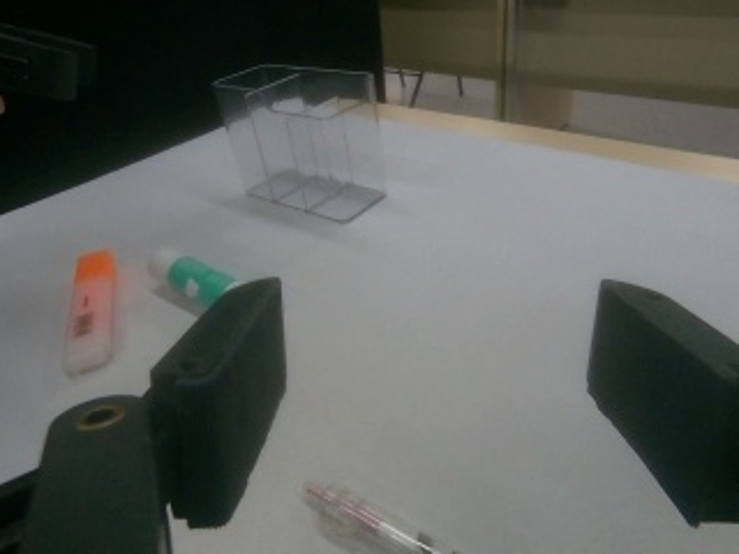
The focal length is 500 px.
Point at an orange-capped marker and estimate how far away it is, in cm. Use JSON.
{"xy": [91, 308], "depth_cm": 31.8}
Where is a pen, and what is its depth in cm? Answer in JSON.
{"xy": [361, 518], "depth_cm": 20.0}
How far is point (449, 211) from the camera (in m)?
0.404
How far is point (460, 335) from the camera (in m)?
0.286
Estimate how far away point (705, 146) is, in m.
2.011
